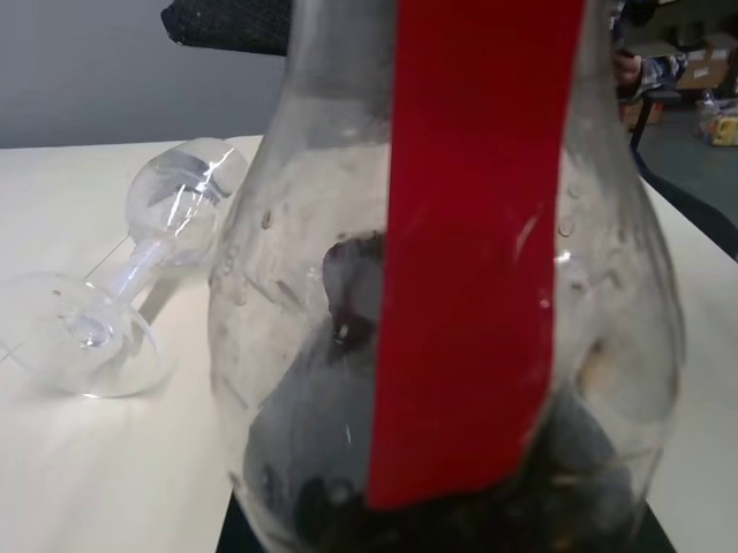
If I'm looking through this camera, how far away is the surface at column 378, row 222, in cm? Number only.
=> 7.5
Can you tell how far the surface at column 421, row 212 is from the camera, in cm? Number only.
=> 7.4
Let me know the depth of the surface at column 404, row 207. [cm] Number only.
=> 7.4
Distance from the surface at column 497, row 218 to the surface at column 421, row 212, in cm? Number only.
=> 1.4
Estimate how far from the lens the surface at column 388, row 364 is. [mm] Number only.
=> 72
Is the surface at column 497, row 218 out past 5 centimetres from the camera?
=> yes
